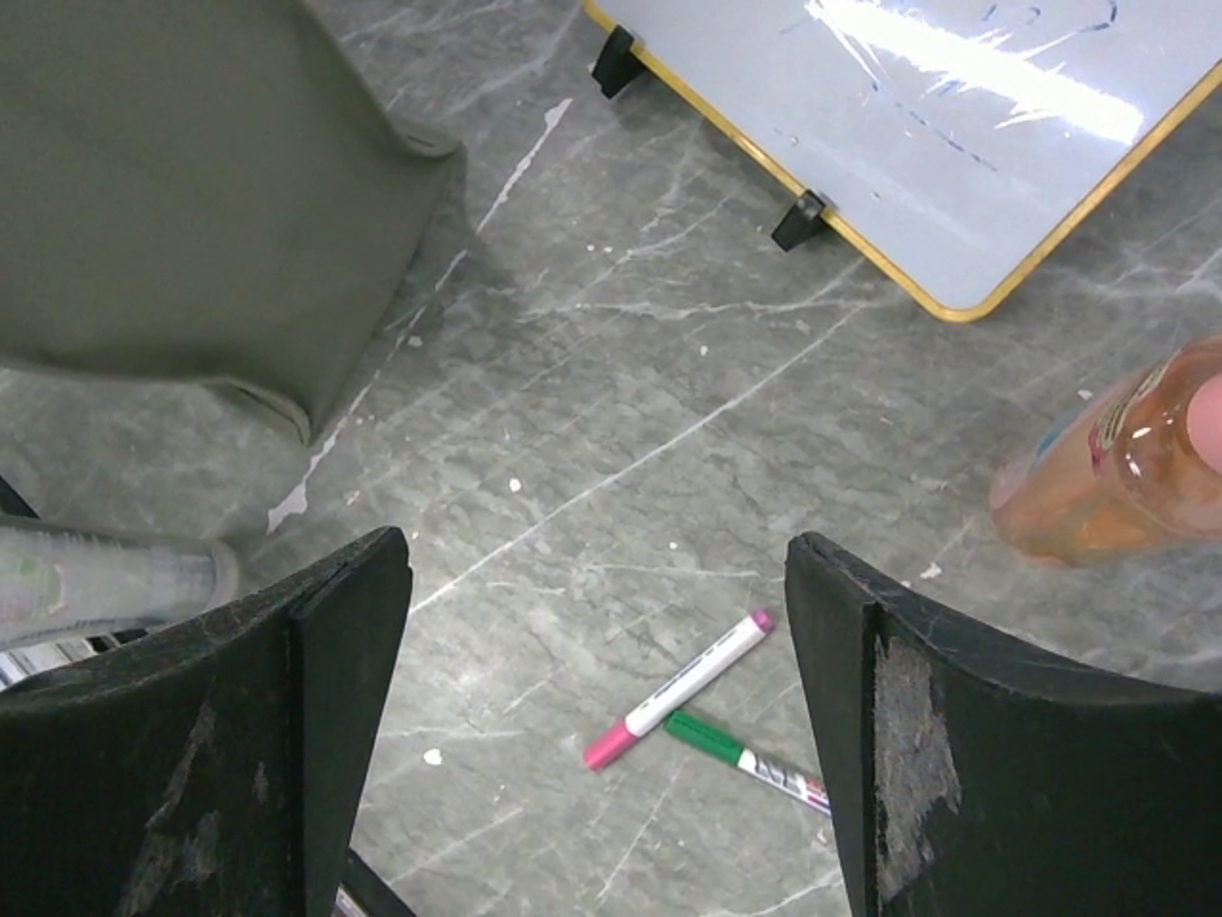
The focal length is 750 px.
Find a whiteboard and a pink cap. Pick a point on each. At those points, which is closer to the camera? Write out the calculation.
Whiteboard: pixel (961, 128), depth ≈ 33.8 cm
Pink cap: pixel (617, 740), depth ≈ 38.8 cm
Depths: 33.8 < 38.8
Answer: whiteboard
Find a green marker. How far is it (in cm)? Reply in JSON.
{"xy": [684, 726], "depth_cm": 38.1}
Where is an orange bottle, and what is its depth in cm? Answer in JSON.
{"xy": [1121, 478], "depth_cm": 21.9}
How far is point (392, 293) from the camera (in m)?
0.46
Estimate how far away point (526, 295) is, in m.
0.45
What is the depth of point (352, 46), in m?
0.51
